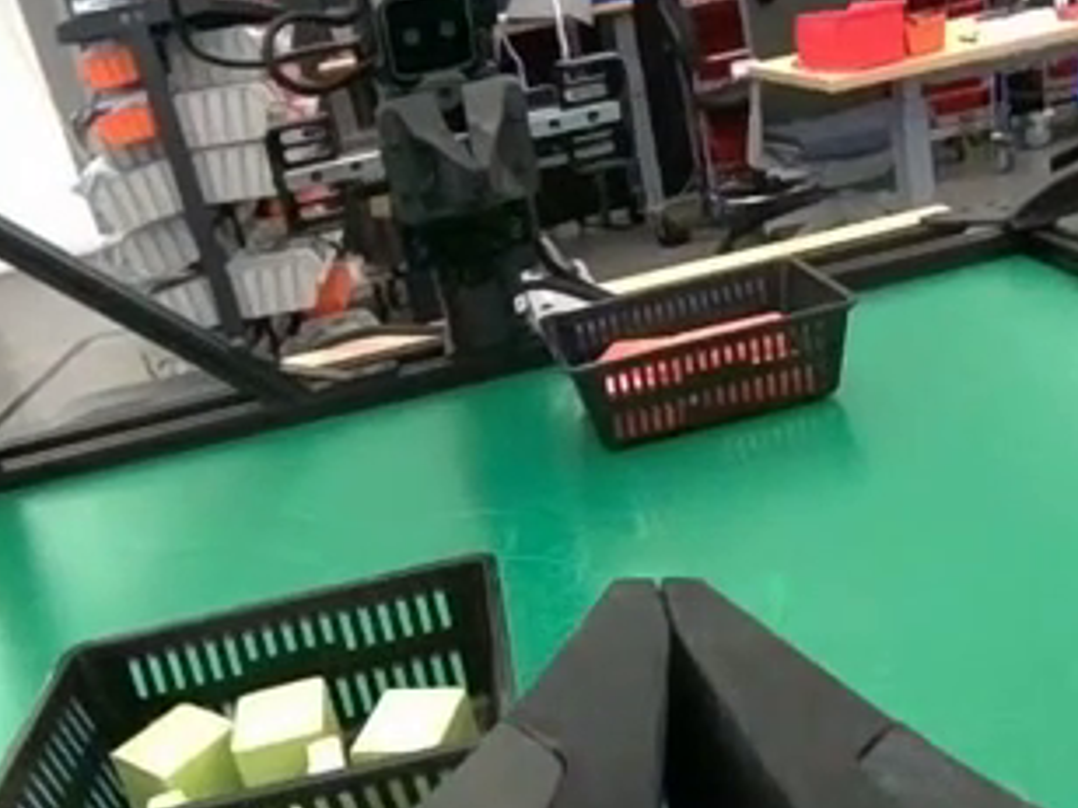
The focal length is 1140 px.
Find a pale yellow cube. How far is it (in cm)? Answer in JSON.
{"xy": [425, 718], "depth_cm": 34.5}
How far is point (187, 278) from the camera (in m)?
2.928
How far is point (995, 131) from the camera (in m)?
4.716
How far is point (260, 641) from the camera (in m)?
0.385
